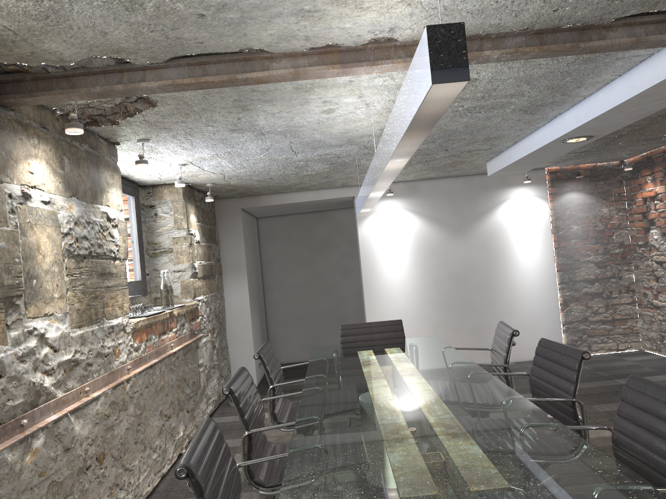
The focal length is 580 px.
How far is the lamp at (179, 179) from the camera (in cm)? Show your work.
Edges: (181, 164), (179, 187)
Actual span ~ 17.7 cm
Span in pixels = sqrt((181 - 179)**2 + (187 - 164)**2) = 23 px
Depth = focal length * actual span / span in pixels = 580 * 17.7 / 23 = 446.3 cm
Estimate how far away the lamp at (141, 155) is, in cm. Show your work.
Edges: (143, 138), (141, 167)
Actual span ~ 17.7 cm
Span in pixels = sqrt((143 - 141)**2 + (167 - 138)**2) = 29 px
Depth = focal length * actual span / span in pixels = 580 * 17.7 / 29 = 354.0 cm
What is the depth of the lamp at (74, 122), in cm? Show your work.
Edges: (75, 102), (77, 135)
Actual span ~ 14.8 cm
Span in pixels = sqrt((77 - 75)**2 + (135 - 102)**2) = 33 px
Depth = focal length * actual span / span in pixels = 580 * 14.8 / 33 = 260.1 cm
